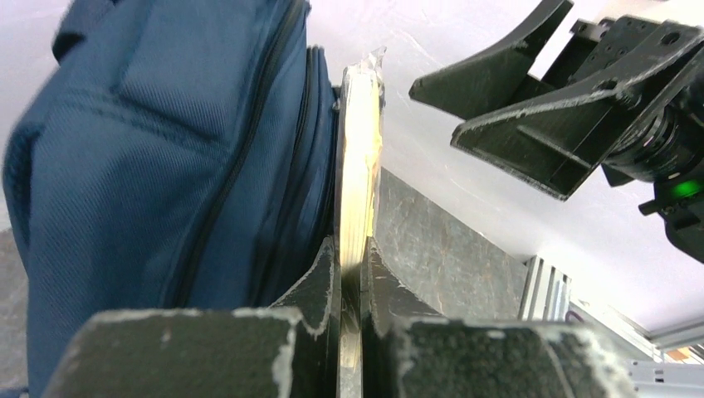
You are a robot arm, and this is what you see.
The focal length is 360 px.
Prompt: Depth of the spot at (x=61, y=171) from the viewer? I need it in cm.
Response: 11.6 cm.

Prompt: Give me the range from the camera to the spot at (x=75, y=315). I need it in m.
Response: 0.133 m.

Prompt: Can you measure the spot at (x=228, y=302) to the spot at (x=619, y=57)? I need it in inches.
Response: 10.0 in.

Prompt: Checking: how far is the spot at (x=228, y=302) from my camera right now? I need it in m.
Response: 0.162 m.

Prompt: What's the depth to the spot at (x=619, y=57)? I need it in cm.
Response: 20.8 cm.

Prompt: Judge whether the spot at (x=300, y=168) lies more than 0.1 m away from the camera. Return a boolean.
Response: True

